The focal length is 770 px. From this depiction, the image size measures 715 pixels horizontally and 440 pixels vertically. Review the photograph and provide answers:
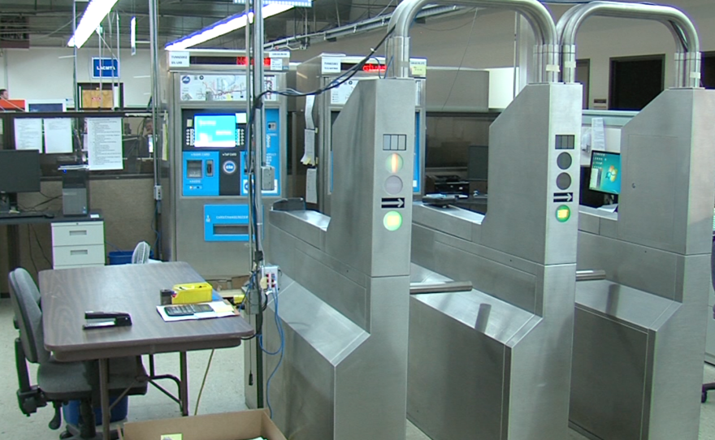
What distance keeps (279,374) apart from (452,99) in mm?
3849

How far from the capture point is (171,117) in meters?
5.73

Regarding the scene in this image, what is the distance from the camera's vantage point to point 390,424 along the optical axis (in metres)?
2.61

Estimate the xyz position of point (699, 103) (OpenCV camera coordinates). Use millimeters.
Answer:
(1272, -433, 2844)

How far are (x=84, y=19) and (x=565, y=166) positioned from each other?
8.40 metres

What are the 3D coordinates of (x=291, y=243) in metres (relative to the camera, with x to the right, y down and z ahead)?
(-0.29, 0.10, 3.30)

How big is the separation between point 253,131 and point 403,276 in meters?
0.91

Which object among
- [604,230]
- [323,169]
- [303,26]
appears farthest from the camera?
[303,26]

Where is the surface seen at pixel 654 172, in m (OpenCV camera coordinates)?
(1.17, -0.19, 3.02)

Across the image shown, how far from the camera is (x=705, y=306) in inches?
118

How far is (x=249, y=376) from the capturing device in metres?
3.39

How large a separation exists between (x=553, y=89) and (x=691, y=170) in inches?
26.8

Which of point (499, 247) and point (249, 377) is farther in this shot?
point (249, 377)

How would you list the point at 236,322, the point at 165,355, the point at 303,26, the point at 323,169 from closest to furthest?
the point at 236,322 → the point at 165,355 → the point at 323,169 → the point at 303,26

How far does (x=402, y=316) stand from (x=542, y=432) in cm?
77

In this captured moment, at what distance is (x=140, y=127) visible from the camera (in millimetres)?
6789

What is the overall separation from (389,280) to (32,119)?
4371 millimetres

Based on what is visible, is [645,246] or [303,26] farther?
[303,26]

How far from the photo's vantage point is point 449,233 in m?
3.37

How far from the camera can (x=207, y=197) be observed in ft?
19.2

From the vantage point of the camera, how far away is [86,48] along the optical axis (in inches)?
729

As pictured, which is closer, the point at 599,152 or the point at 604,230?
the point at 604,230

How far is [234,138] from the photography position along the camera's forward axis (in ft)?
19.5
